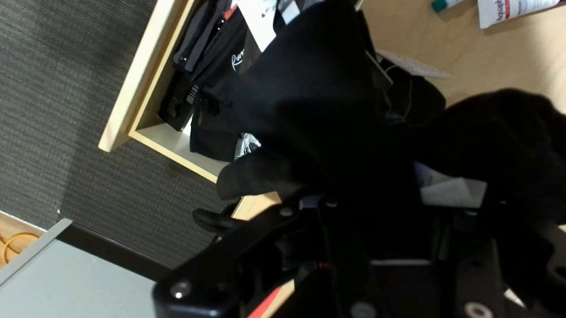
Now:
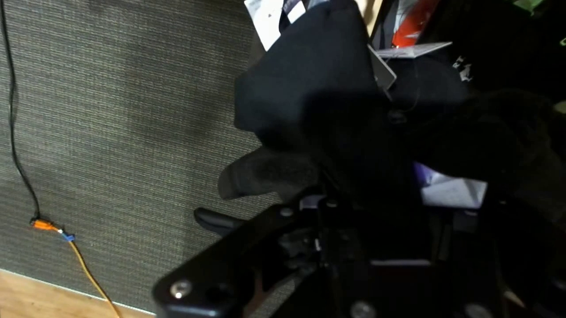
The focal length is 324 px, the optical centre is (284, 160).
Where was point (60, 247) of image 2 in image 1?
out of view
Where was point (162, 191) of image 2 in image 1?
[59, 105]
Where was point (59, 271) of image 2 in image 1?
out of view
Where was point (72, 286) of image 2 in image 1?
out of view
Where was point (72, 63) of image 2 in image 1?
out of view
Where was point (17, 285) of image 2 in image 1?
out of view
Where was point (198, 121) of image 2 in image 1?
[107, 48]
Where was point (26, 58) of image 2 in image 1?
out of view
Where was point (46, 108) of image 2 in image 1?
out of view
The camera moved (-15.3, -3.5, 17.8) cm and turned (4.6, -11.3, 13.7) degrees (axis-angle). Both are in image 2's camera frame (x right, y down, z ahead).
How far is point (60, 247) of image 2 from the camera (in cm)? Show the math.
Match in image 1: out of view, so can't triangulate
Estimated depth ≈ 127.8 cm
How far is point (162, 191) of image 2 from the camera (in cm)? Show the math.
Match in image 1: (59, 105)
Lens distortion: small
With the camera's turn undone = (59, 105) rotated by (-4.6, 11.3, -13.7) degrees = (141, 177)
Shift in x = 141 - 162 = -21 px
Pixels from centre = 141 - 284 = -143 px
Depth = (focal length × move right - pixels from centre × move ahead) / shift = (324 × (-15.3) - (-143) × 17.8) / (-21) = (-4957.2 - (-2545.4)) / (-21) = -2411.8 / (-21) = 114.8 cm
